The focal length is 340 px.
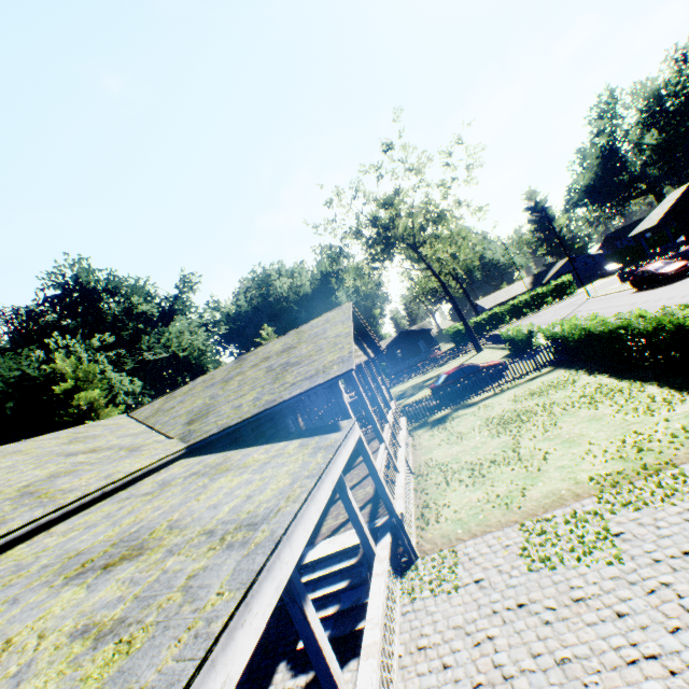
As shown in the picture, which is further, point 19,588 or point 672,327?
point 672,327

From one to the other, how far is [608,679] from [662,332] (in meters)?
10.7

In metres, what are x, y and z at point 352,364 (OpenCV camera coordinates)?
(0.17, 0.43, 7.41)

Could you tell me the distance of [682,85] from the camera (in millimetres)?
59188

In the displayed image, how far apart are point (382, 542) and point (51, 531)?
18.5 feet

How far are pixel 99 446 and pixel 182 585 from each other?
8133 mm

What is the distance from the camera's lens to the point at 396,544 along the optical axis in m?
8.62

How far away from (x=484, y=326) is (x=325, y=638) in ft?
187

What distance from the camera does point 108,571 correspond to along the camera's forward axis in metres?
3.12

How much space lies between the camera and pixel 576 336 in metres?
16.2

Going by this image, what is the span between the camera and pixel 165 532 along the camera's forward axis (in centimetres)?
370

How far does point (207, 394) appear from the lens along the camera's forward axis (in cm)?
1113

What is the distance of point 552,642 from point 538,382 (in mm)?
13745

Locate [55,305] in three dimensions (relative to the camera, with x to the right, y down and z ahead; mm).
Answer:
(-33091, -4498, 39438)

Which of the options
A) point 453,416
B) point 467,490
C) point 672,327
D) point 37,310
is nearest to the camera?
point 467,490

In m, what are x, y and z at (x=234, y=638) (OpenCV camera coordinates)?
(-0.70, 1.86, 2.18)

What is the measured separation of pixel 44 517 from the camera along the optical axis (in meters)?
4.85

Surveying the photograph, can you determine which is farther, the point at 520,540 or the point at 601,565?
the point at 520,540

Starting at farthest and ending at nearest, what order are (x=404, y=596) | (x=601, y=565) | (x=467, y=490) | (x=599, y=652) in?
(x=467, y=490), (x=404, y=596), (x=601, y=565), (x=599, y=652)

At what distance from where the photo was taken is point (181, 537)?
3.45 meters

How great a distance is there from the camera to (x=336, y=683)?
12.7ft

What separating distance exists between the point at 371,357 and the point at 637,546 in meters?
12.9
